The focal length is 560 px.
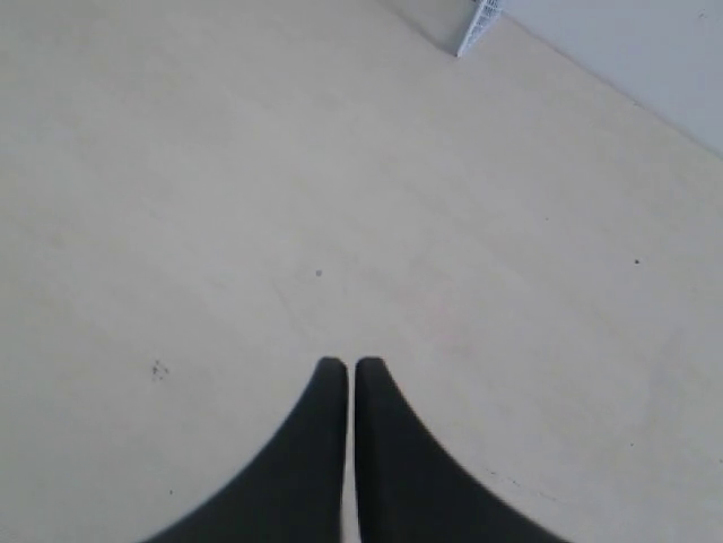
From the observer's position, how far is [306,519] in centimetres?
6.2

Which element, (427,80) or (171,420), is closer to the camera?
(171,420)

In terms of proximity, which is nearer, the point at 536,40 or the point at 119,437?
the point at 119,437

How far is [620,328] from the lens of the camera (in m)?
0.436

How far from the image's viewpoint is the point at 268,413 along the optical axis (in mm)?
361

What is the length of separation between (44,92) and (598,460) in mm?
489

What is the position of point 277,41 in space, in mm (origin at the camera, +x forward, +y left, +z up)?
(503, 74, 186)

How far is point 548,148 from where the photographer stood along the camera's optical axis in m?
0.508

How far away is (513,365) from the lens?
1.331 feet

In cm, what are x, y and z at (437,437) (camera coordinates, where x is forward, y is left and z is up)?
(37.3, -5.2, -12.6)

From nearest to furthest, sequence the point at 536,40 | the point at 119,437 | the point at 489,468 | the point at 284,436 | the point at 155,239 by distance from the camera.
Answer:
the point at 284,436
the point at 119,437
the point at 489,468
the point at 155,239
the point at 536,40

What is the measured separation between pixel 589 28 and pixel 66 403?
1.743ft

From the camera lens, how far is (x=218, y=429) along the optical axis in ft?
1.153

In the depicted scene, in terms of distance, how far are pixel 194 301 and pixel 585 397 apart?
0.286 meters

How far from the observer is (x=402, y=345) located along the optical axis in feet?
1.305

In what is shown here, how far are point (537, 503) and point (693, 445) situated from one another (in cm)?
13.2

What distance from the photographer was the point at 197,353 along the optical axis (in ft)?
1.214

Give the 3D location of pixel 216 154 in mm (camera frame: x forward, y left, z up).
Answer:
(439, 113, 74)

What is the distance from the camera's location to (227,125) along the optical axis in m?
0.454

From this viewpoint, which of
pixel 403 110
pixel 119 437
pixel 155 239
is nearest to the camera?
pixel 119 437

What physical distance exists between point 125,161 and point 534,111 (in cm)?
36.1

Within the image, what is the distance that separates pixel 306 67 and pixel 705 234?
0.382 metres

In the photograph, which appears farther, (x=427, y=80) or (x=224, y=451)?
(x=427, y=80)
